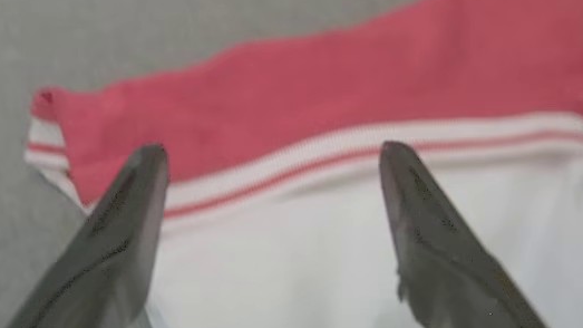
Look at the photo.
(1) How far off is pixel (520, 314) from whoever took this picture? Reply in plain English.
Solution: 72 millimetres from the camera.
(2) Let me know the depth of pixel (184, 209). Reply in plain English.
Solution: About 172 millimetres.
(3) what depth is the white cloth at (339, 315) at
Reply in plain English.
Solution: 148 millimetres.
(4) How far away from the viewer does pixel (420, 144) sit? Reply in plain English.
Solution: About 175 millimetres.
